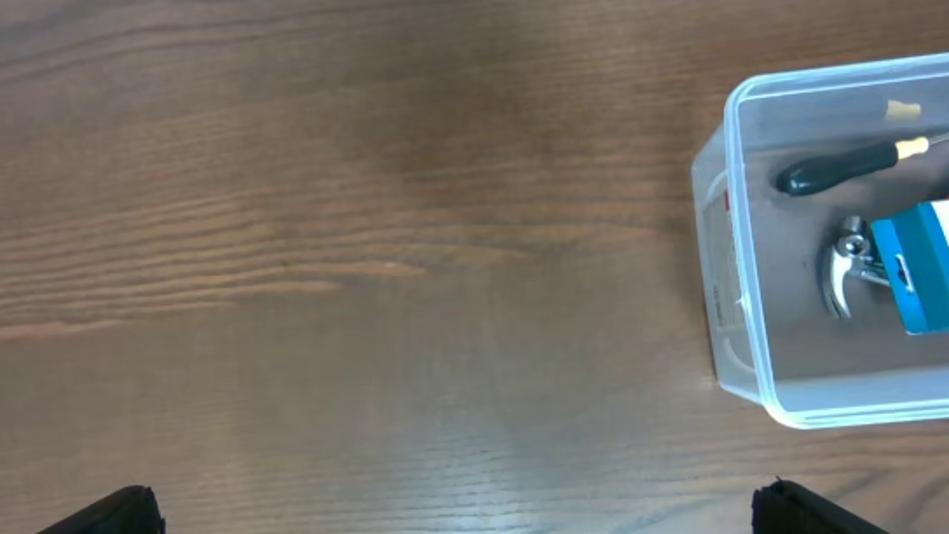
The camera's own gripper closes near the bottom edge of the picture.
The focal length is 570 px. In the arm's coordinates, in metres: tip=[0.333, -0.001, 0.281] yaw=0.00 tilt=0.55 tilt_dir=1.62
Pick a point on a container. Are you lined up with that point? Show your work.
Container: at (834, 372)
Going straight down, the gripper lands at: (491, 402)
Offset right in the picture ≈ 0.234 m
Offset up in the picture ≈ 0.022 m
Picture right, in the arm's axes = (cos(yaw), sin(yaw)) = (cos(0.00), sin(0.00)) = (1.000, 0.000)
Picture up, in the arm's axes = (-sin(yaw), cos(yaw)) = (0.000, 1.000)
Move = offset right · picture right + offset up · picture up = 0.234 · (1.000, 0.000) + 0.022 · (0.000, 1.000) = (0.234, 0.022) m
New position = tip + move = (0.333, -0.001) + (0.234, 0.022) = (0.567, 0.021) m
Distance to move = √(0.234² + 0.022²) = 0.235 m
Lined up (within 0.02 m)? 0.235 ≥ 0.02, so no
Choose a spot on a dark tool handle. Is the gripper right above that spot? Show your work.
Dark tool handle: at (812, 177)
Going straight down, the gripper lands at: (491, 402)
Offset right in the picture ≈ 0.211 m
Offset up in the picture ≈ 0.151 m
Picture right, in the arm's axes = (cos(yaw), sin(yaw)) = (cos(0.00), sin(0.00)) = (1.000, 0.000)
Picture up, in the arm's axes = (-sin(yaw), cos(yaw)) = (0.000, 1.000)
Move = offset right · picture right + offset up · picture up = 0.211 · (1.000, 0.000) + 0.151 · (0.000, 1.000) = (0.211, 0.151) m
New position = tip + move = (0.333, -0.001) + (0.211, 0.151) = (0.544, 0.150) m
Distance to move = √(0.211² + 0.151²) = 0.259 m
Lined up (within 0.02 m)? 0.259 ≥ 0.02, so no
